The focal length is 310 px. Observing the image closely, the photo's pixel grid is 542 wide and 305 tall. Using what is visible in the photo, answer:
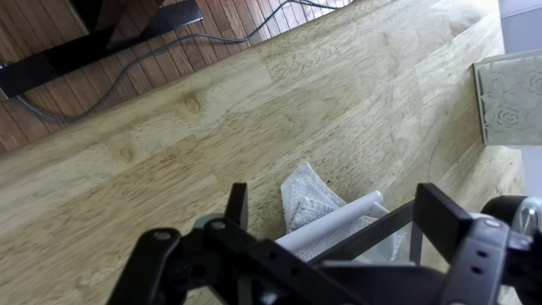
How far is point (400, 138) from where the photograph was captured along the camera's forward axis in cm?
43.5

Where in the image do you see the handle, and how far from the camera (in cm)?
[334, 220], 32.9 cm

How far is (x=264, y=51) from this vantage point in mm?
306

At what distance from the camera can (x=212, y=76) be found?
27.5 centimetres

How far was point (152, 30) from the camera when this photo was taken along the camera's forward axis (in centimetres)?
102.4

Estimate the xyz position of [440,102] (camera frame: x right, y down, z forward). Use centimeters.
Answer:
(26.3, -8.2, 48.9)

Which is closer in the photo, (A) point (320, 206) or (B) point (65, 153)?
(B) point (65, 153)

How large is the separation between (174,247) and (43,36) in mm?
1052

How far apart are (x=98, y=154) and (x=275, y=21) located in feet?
4.135

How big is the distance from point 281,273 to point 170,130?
0.660ft

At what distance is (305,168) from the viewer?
324mm

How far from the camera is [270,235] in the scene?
0.317 meters

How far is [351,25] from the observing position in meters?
0.370

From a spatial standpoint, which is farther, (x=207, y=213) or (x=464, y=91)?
(x=464, y=91)

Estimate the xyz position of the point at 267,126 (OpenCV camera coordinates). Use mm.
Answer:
(-6, -28, 311)

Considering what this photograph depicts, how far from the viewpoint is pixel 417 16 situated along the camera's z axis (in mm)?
444

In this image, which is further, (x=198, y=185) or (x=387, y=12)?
(x=387, y=12)

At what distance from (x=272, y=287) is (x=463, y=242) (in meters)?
0.062
